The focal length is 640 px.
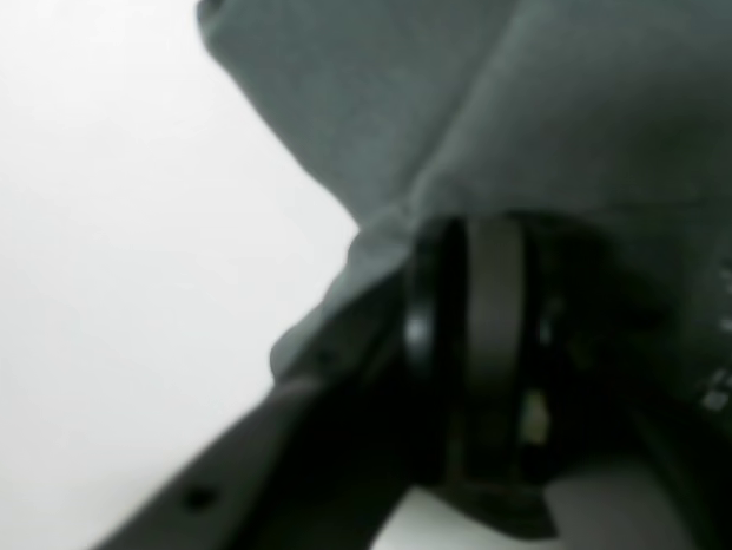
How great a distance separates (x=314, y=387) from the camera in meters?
0.08

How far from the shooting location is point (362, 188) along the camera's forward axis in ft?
0.41

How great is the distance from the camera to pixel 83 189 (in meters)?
0.14

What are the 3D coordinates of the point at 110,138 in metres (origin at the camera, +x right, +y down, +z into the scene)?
(-0.051, -0.027, 0.142)

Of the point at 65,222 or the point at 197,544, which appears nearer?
the point at 197,544

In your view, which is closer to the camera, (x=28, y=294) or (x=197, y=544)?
(x=197, y=544)

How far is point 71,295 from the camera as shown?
0.15 metres

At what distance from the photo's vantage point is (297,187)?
147 millimetres

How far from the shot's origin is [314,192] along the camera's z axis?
0.483ft

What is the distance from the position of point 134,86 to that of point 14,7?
0.02 metres

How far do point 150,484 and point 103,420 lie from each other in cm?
2.1

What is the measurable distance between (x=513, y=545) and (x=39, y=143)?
0.16 meters

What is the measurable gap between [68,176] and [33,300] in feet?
0.10

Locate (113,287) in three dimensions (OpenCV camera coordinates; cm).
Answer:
(-5.4, 0.3, 15.3)

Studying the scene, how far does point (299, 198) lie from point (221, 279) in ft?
0.09

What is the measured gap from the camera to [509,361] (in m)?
0.09

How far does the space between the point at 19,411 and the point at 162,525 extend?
0.383ft

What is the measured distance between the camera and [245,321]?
157 mm

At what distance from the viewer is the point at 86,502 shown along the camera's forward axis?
0.17 metres

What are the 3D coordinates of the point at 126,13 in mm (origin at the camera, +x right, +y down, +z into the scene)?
(-44, -50, 134)
